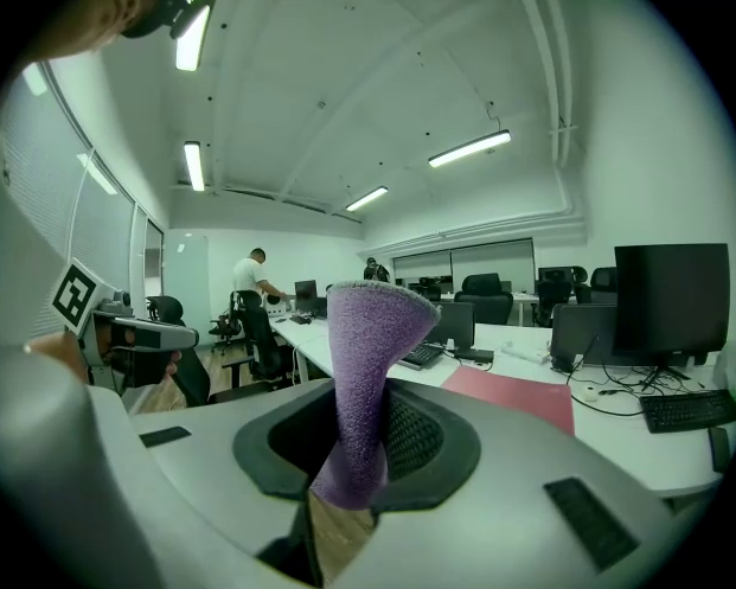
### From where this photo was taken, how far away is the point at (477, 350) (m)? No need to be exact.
0.8 meters

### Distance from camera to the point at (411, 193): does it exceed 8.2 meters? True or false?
false

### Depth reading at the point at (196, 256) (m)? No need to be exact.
2.6 meters

